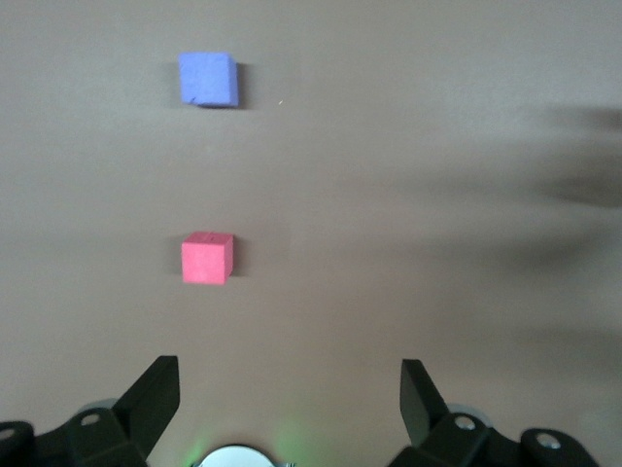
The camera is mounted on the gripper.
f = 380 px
Once the photo is flipped left to right, which side of the frame holds the block at pixel (208, 73), left or right? right
Scrolling through this picture from its upper end, which of the block at pixel (208, 73) or the red-pink cube at pixel (206, 250) do you come across first? the block
From the camera's view, which side of the gripper, right or left, is the same side the block at pixel (208, 73) is on? left
A gripper heading camera-right to come level with the red-pink cube at pixel (206, 250) halts here. Which error is this, overshot or stopped short? overshot
